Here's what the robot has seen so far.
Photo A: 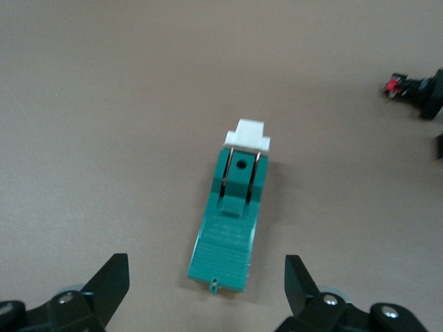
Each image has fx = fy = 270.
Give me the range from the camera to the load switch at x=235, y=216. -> 212 mm.
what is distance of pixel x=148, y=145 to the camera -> 283 mm.
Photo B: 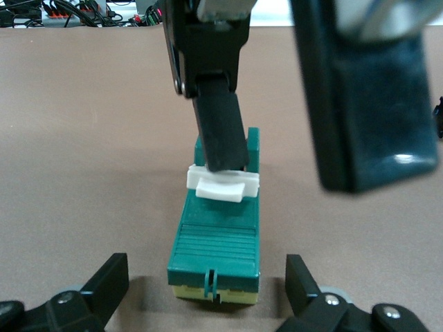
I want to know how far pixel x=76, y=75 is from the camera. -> 396 mm.
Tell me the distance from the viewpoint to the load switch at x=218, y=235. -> 136 mm.
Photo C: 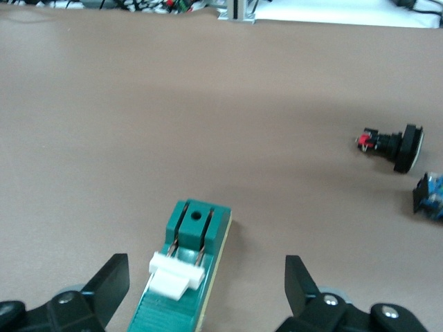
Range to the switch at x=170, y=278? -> 183 mm.
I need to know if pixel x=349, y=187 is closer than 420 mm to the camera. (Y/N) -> Y.
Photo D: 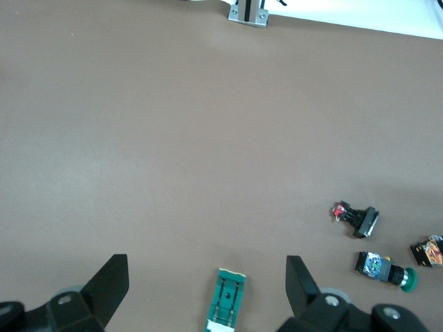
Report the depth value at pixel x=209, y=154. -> 495 mm.
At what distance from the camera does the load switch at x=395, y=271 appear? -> 412 mm.
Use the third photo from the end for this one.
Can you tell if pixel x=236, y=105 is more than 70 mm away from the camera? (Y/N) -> Y.
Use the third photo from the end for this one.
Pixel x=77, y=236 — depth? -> 173 mm.
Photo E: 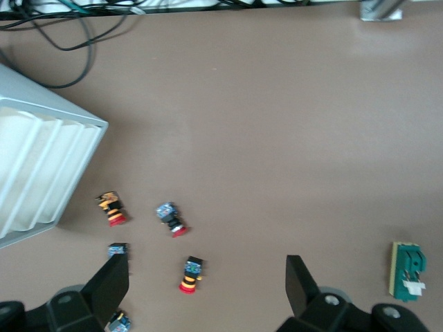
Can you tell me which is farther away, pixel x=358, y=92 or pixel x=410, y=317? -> Pixel x=358, y=92.
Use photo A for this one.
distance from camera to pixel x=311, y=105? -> 315 mm.
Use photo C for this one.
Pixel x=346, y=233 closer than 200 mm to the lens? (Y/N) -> N.
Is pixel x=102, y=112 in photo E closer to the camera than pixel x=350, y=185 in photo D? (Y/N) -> N.
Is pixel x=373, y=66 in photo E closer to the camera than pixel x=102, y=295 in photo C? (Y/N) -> N.
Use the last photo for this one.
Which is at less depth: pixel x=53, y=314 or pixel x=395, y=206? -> Pixel x=53, y=314.
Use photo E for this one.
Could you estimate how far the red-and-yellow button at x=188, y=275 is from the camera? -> 600 mm.
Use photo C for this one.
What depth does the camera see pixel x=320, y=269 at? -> 234 mm.
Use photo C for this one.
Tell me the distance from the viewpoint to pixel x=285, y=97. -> 403 mm.
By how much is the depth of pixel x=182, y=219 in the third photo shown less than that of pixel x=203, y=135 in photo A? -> 71 mm.
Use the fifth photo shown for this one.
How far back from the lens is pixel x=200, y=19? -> 595 mm.
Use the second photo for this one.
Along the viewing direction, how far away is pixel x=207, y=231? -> 138 mm.
